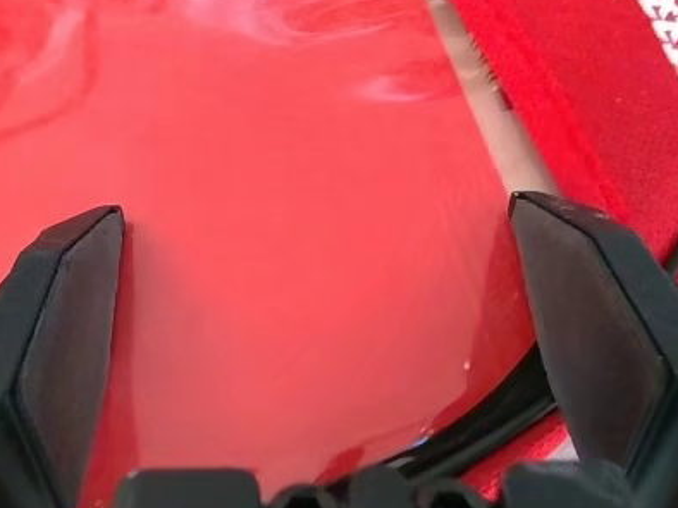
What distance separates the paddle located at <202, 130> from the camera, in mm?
~136 millimeters
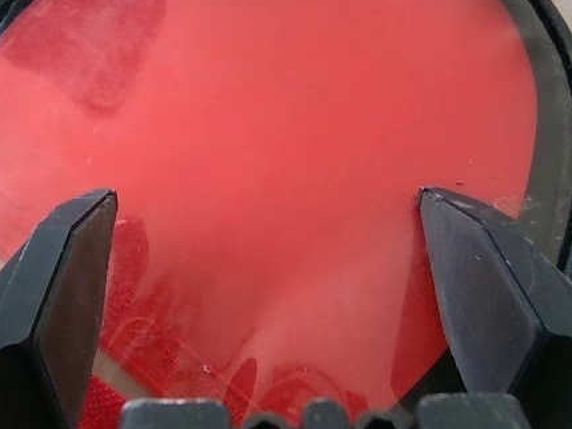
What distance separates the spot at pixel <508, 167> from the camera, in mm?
~137 millimeters
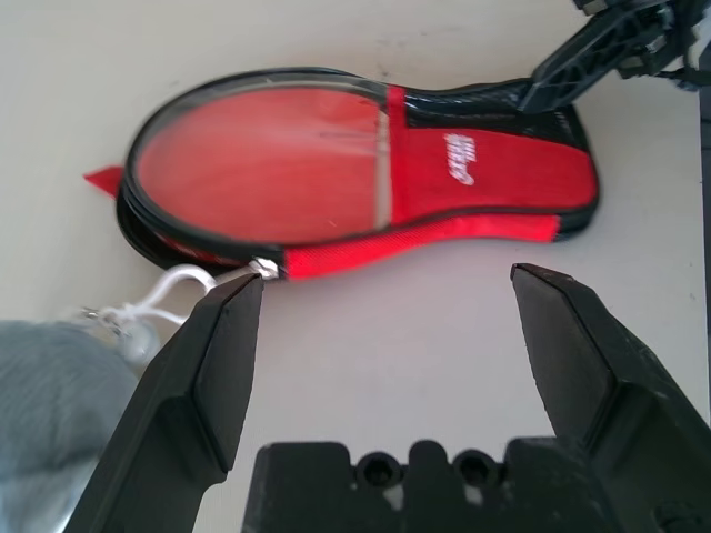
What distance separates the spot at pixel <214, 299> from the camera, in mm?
~101 millimeters
